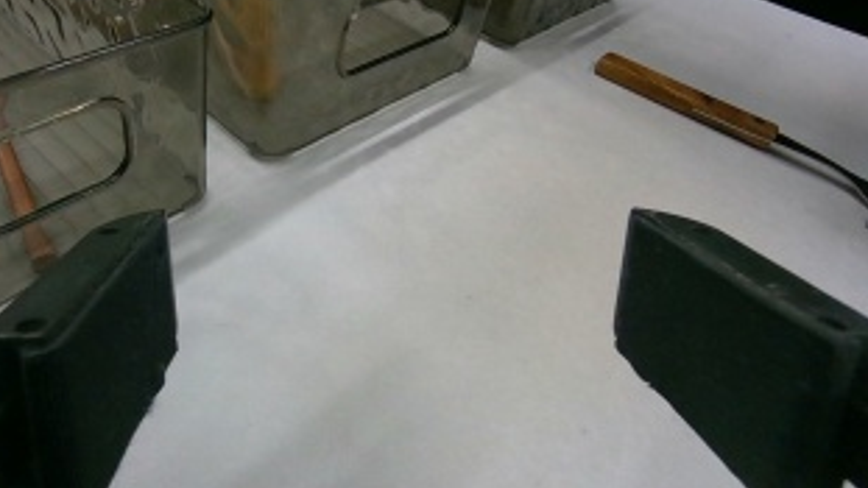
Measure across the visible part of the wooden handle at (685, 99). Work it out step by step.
Physical size ~ 9.8 cm
Endpoints: (598, 60), (773, 139)
Size in the image = sqrt((773 - 598)**2 + (139 - 60)**2) = 192 px
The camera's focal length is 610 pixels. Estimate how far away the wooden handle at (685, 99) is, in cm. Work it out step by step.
Depth = focal length * physical size / size in the image = 610 * 9.8 / 192 = 31.1 cm
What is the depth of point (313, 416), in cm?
17.6
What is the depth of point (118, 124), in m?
0.178
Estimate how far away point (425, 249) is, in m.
0.233
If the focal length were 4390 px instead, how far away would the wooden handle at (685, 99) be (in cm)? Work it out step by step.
Depth = focal length * physical size / size in the image = 4390 * 9.8 / 192 = 224.1 cm
